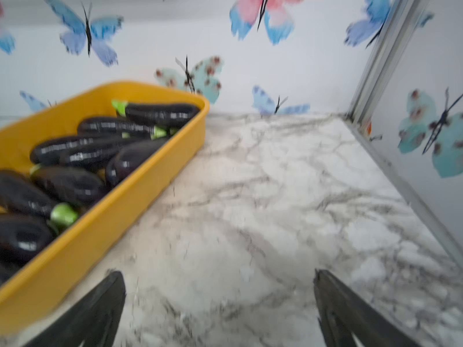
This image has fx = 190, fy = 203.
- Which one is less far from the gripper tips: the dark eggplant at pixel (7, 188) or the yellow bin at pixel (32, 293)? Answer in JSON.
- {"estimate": "yellow bin"}
